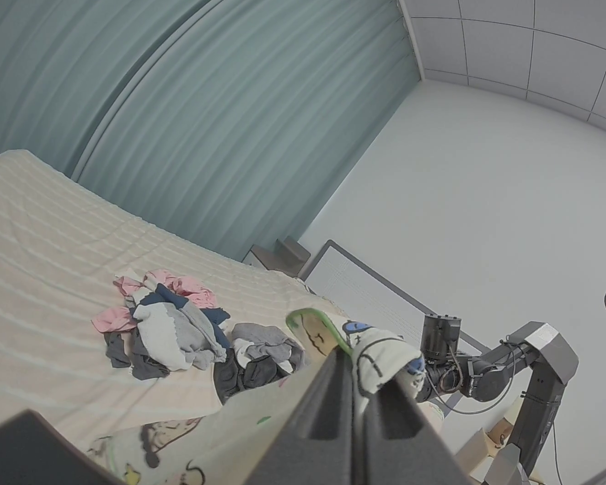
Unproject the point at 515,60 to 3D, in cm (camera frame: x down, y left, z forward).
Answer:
(-149.6, -164.6, 108.1)

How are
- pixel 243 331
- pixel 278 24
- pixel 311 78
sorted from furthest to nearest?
pixel 311 78 → pixel 278 24 → pixel 243 331

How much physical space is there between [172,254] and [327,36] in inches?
66.25

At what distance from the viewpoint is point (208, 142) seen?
4.418 ft

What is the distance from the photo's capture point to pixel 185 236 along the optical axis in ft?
5.164

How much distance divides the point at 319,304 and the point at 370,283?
0.424 metres

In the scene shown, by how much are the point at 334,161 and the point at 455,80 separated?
158.7cm

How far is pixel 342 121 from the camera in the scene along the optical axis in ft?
5.987

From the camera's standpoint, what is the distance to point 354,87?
1697 mm

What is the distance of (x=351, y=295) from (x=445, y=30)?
96.00 inches

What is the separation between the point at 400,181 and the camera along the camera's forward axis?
1.819 m

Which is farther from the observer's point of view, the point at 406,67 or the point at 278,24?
the point at 406,67

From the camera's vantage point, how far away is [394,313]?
146.2 cm

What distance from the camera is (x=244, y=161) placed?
155.1 cm

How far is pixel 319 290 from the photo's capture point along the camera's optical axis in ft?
6.259

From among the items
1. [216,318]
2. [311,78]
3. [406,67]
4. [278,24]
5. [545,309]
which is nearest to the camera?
[216,318]

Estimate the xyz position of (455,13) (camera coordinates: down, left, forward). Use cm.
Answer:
(-186.5, -112.0, 112.1)

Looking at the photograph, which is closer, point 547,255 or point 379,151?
point 547,255

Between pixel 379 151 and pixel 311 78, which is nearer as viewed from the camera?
pixel 311 78

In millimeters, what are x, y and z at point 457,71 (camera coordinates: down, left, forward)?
(-1708, -1447, 1652)

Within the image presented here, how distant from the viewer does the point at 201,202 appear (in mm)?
1522

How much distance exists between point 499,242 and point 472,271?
0.274 m

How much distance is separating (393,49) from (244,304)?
7.862 feet
